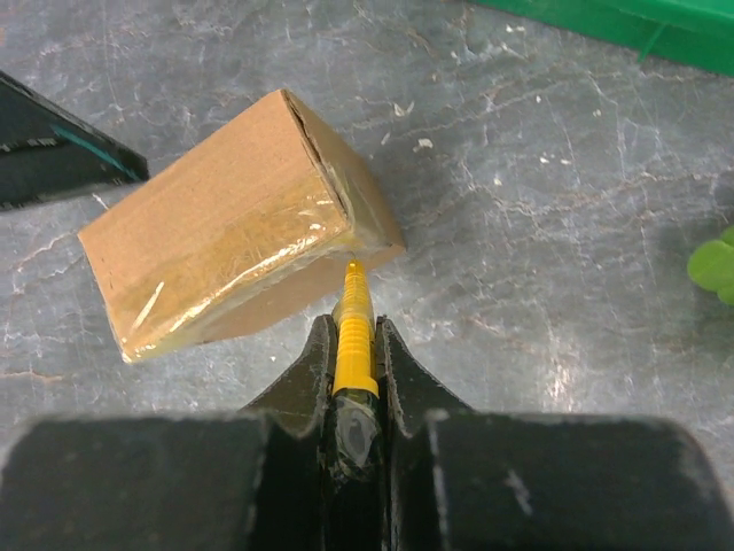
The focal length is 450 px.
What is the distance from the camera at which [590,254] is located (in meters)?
0.228

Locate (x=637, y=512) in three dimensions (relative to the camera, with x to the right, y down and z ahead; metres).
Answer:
(0.019, 0.016, 0.030)

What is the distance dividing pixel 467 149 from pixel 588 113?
0.063 meters

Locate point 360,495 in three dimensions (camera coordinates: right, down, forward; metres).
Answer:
(-0.001, 0.038, 0.077)

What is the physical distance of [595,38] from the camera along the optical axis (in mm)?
228

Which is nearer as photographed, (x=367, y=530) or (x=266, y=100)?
(x=367, y=530)

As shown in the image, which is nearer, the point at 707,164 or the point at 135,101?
the point at 707,164

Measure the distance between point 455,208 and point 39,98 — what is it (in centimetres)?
19.8

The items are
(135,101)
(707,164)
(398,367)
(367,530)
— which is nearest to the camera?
(367,530)

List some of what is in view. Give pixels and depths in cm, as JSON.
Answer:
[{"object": "box", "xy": [218, 230], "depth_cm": 16.9}, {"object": "yellow ribbed cutter", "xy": [352, 344], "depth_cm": 11.0}]

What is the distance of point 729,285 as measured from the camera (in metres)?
0.186

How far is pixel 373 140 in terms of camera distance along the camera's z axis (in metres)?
0.261

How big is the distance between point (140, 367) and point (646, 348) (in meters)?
0.304

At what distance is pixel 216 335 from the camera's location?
0.212m

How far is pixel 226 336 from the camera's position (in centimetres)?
22.9

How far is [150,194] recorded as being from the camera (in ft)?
0.587

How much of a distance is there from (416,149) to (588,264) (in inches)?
4.35

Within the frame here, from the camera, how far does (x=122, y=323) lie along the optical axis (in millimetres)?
180
